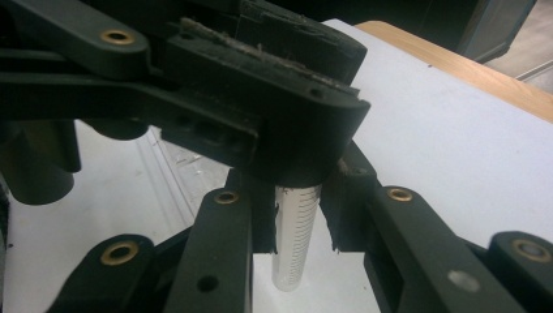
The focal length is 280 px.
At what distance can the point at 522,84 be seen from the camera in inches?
15.26

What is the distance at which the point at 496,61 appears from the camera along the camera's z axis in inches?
68.74

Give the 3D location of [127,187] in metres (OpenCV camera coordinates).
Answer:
(-0.133, 0.028, 0.252)

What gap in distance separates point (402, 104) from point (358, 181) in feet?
0.951

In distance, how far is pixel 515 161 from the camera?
26.4cm

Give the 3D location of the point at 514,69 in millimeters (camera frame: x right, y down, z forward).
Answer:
(1424, -518, 1682)

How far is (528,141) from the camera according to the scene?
0.282 metres

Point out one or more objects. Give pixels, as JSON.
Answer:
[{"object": "clear graduated tube", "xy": [296, 249]}]

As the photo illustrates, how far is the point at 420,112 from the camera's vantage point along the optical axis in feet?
1.041

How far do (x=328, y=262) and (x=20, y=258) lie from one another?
0.742 feet

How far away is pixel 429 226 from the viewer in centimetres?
6.2

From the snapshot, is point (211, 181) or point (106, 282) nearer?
point (106, 282)

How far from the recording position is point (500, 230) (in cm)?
21.5

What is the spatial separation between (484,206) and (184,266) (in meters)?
0.260

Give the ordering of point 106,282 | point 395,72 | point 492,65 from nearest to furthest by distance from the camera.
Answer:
point 106,282, point 395,72, point 492,65

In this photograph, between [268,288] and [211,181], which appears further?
[211,181]

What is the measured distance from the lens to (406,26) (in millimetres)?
1264

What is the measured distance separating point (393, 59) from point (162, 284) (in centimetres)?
42.3
